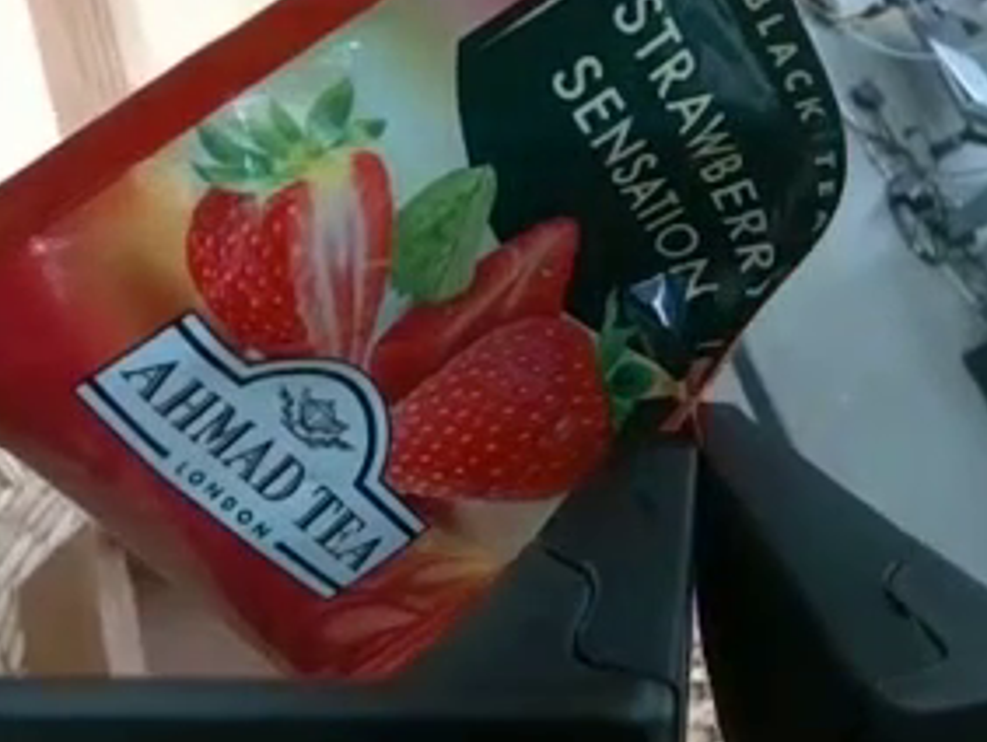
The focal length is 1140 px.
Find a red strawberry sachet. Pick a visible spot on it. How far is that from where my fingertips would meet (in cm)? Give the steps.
Where the fingertips would meet: pixel (688, 438), depth ≈ 10.9 cm
Red strawberry sachet: pixel (400, 257), depth ≈ 9.6 cm
Ahead = object depth - fingertip depth = 9.6 - 10.9 = -1.3 cm
Right of the fingertips ≈ -2.5 cm
Down from the fingertips ≈ -1.7 cm
Straight-line distance = √(ahead² + right² + down²) = √((-1.3)² + (-2.5)² + (-1.7)²) = 3.3 cm
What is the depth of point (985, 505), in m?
2.37
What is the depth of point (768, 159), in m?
0.10
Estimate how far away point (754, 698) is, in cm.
8.0
